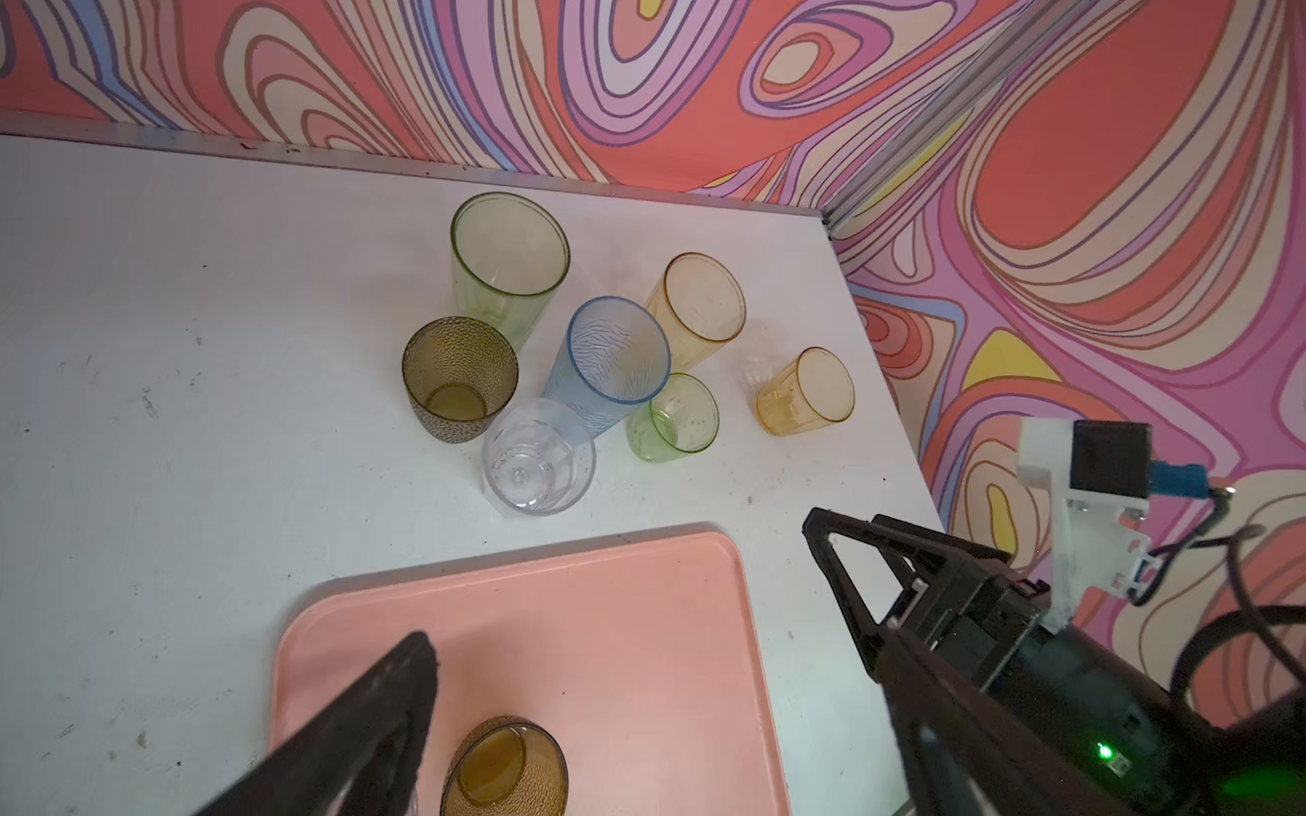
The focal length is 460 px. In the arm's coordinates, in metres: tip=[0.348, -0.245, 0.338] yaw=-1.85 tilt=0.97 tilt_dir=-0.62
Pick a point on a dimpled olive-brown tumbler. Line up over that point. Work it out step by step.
Dimpled olive-brown tumbler: pixel (510, 766)
Going straight down, the gripper lands at: (467, 636)
Offset right in the image ≈ 0.041 m
Offset up in the image ≈ -0.082 m
Image right, in the arm's axes = (cos(yaw), sin(yaw)) = (cos(-1.85), sin(-1.85)) = (-0.276, -0.961)
Image up, in the arm's axes = (-sin(yaw), cos(yaw)) = (0.961, -0.276)
Move = offset right · image right + offset up · image up = 0.041 · (-0.276, -0.961) + (-0.082) · (0.961, -0.276) = (-0.090, -0.017) m
New position = tip + move = (0.348, -0.245) + (-0.090, -0.017) = (0.258, -0.262) m
Distance to move = √((-0.090)² + (-0.017)²) = 0.092 m
Lined up to begin with (within 0.02 m)? 0.092 ≥ 0.02, so no
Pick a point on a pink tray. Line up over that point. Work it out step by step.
Pink tray: pixel (605, 644)
Going straight down, the gripper lands at: (467, 636)
Offset right in the image ≈ 0.113 m
Offset up in the image ≈ -0.007 m
Image right, in the arm's axes = (cos(yaw), sin(yaw)) = (cos(-1.85), sin(-1.85)) = (-0.276, -0.961)
Image up, in the arm's axes = (-sin(yaw), cos(yaw)) = (0.961, -0.276)
Move = offset right · image right + offset up · image up = 0.113 · (-0.276, -0.961) + (-0.007) · (0.961, -0.276) = (-0.038, -0.107) m
New position = tip + move = (0.348, -0.245) + (-0.038, -0.107) = (0.310, -0.352) m
Distance to move = √((-0.038)² + (-0.107)²) = 0.114 m
Lined up to begin with (within 0.02 m)? 0.114 ≥ 0.02, so no
